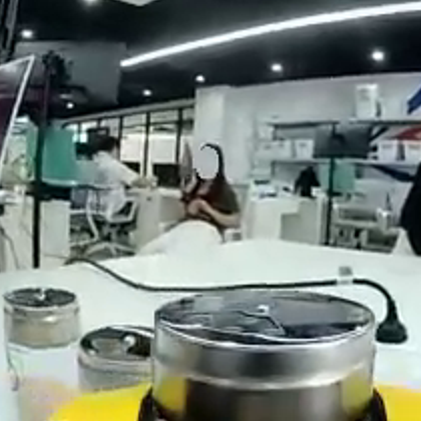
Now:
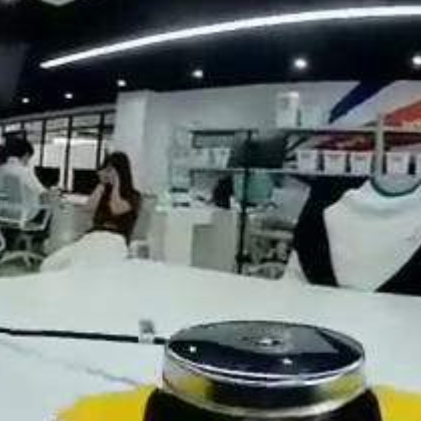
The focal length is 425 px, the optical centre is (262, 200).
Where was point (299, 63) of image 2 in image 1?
[376, 55]
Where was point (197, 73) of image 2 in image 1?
[276, 67]
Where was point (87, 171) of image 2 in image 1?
[167, 165]
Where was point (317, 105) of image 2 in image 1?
[395, 96]
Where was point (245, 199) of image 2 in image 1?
[331, 189]
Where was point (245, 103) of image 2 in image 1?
[324, 95]
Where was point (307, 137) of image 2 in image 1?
[387, 127]
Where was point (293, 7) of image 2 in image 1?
[369, 0]
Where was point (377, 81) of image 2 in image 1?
out of view
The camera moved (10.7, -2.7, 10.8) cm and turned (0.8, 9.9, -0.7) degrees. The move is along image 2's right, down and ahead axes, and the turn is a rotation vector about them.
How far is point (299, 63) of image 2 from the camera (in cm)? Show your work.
In image 1: (376, 55)
Lens distortion: too large to triangulate
Depth ≈ 525.6 cm
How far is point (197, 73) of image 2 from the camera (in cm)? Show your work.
In image 1: (276, 67)
Lens distortion: too large to triangulate
Depth ≈ 553.2 cm
